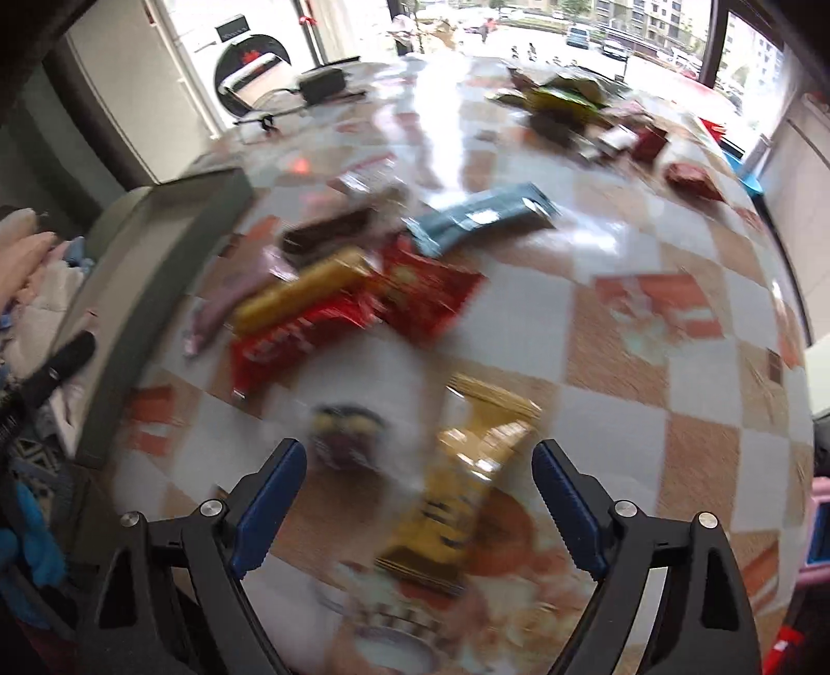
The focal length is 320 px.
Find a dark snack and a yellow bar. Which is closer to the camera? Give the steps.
Dark snack: at (345, 434), depth ≈ 12.9 cm
Yellow bar: at (301, 296), depth ≈ 15.4 cm
Depths: 12.9 < 15.4
Answer: dark snack
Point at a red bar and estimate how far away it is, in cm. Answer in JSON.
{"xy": [291, 343], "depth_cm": 15.3}
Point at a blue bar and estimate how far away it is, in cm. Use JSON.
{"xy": [483, 216], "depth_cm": 17.3}
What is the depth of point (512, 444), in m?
0.127
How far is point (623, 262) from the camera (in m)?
0.166
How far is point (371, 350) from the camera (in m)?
0.164
